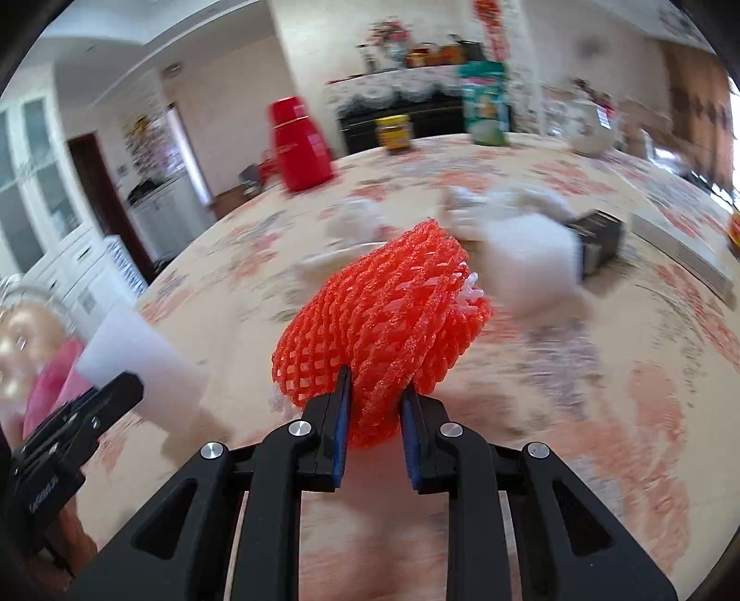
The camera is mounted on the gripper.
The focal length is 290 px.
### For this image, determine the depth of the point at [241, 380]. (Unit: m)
0.208 m.

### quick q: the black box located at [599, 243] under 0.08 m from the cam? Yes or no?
No.

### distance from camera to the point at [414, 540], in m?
0.101 m.

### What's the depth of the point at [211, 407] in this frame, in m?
0.192 m.

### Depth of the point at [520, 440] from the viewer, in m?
0.127 m.

